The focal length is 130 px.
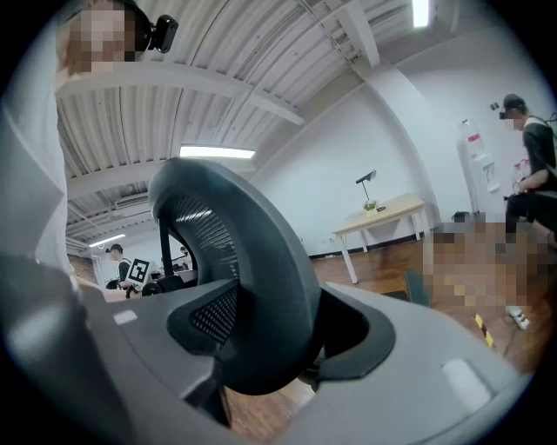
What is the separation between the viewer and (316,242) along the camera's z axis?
275.5cm

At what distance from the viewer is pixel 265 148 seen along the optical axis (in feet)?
9.408

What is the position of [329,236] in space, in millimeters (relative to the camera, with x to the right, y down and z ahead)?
(966, 368, 2525)

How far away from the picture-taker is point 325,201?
7.847 ft

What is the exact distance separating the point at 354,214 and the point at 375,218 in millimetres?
890

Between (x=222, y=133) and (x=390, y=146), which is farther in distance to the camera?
(x=222, y=133)

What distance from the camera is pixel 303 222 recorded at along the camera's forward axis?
111.92 inches

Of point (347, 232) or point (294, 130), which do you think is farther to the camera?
point (294, 130)

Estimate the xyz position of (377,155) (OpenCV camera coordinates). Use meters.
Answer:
(1.465, -0.970, 1.625)

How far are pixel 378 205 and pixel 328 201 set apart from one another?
874mm

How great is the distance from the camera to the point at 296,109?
2.046 metres

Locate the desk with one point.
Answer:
(386,211)

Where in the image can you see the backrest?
(235, 225)

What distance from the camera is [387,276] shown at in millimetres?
1199

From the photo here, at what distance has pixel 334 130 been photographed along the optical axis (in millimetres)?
1914

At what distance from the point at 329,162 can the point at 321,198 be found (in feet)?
2.212

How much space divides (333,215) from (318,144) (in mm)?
1342

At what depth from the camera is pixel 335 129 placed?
1.903m

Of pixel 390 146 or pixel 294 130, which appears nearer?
pixel 390 146
